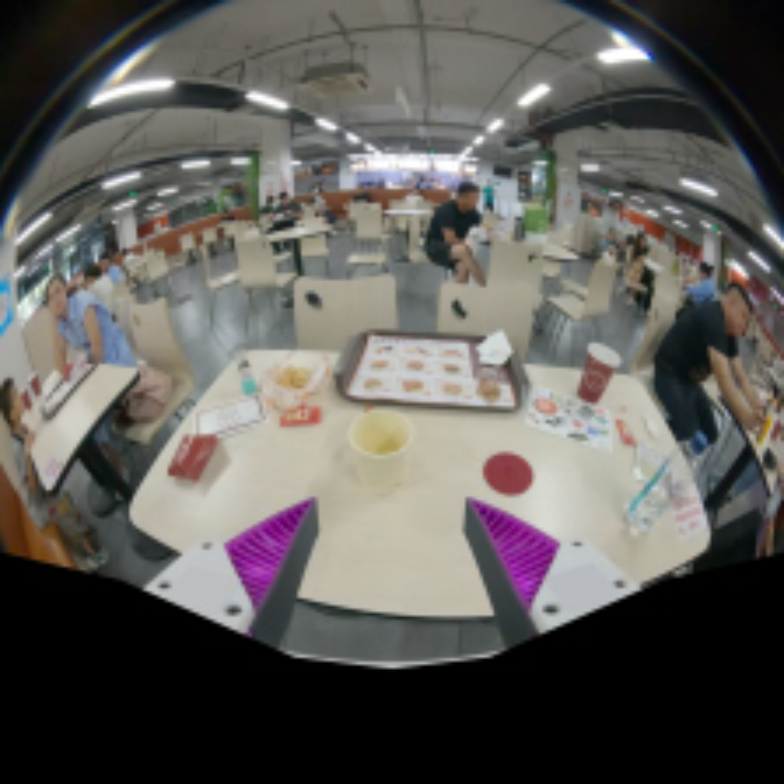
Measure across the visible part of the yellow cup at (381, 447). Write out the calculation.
Actual size ≈ 12.1 cm
Edges: (381, 411), (381, 491)
Apparent size = 491 − 411 = 80 px
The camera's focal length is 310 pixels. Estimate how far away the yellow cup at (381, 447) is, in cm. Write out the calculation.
Distance = focal length × actual size ÷ apparent size = 310 × 12.1 ÷ 80 = 46.9 cm
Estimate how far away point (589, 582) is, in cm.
6.2
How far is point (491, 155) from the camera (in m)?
5.68
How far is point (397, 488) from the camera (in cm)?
46.1
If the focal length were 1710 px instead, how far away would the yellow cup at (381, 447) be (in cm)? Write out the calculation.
Distance = focal length × actual size ÷ apparent size = 1710 × 12.1 ÷ 80 = 258.6 cm
